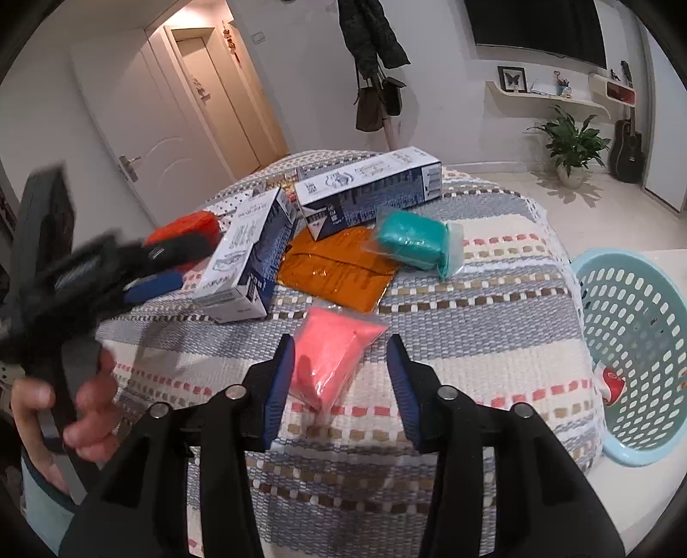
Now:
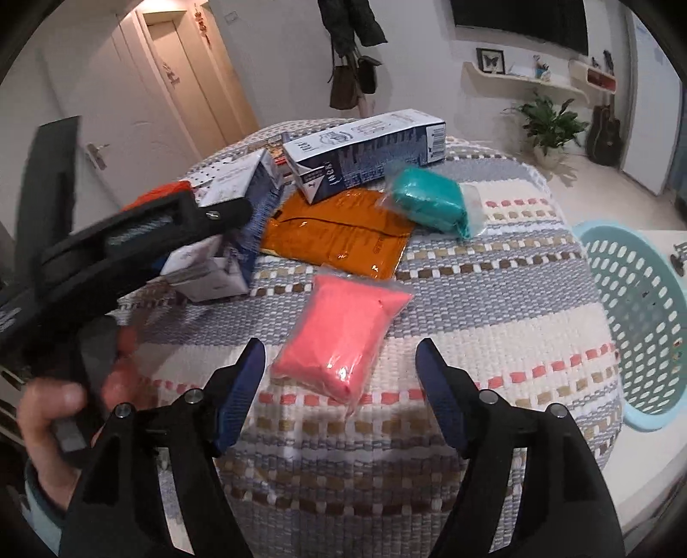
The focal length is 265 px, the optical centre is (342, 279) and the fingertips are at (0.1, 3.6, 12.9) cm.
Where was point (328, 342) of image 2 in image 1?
[310, 362]
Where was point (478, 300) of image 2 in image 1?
[449, 334]
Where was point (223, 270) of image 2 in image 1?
[245, 296]
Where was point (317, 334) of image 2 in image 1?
[303, 355]
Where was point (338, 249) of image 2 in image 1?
[333, 284]
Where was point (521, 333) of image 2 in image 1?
[486, 366]
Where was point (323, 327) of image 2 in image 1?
[308, 350]
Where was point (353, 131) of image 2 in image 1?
[355, 172]
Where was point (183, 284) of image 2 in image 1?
[212, 307]
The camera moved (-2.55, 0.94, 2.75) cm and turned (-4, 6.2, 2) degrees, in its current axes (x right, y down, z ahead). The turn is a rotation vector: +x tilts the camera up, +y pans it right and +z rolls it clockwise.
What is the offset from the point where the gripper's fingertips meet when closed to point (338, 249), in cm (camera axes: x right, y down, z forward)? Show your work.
Match in image 1: (333, 284)
Lens distortion: small
Corrected for the turn = (333, 284) rotated by (4, -6.2, -2) degrees = (304, 266)
Parallax in x = 304 − 338 = -34 px
Pixels from centre = 304 − 342 = -38 px
Depth = (focal length × move right − pixels from centre × move ahead) / parallax = (265 × (-2.55) − (-38) × 2.75) / (-34) = (-675.75 − (-104.5)) / (-34) = -571.25 / (-34) = 16.8 cm
Right of the camera = (x − centre x) × depth / focal length = (338 − 342) × 16.8 / 265 = -0.3 cm
Down from the camera = (y − centre y) × depth / focal length = (249 − 279) × 16.8 / 265 = -1.9 cm
Offset = (right, down, depth) − fingertips = (-0.3, -1.9, 16.8) − (0.1, 3.6, 12.9) = (-0.4, -5.5, 3.9) cm
Would the fingertips close on that exact spot? no
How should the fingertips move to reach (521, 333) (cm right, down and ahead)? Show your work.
Match in image 1: (486, 366)
Lens distortion: too large to triangulate
Estimated depth ≈ 11.4 cm
Right of the camera ≈ 9.4 cm
Down from the camera ≈ 2.9 cm
Offset = (right, down, depth) − fingertips = (9.4, 2.9, 11.4) − (0.1, 3.6, 12.9) = (9.3, -0.7, -1.5) cm
Would the fingertips close on that exact spot? no
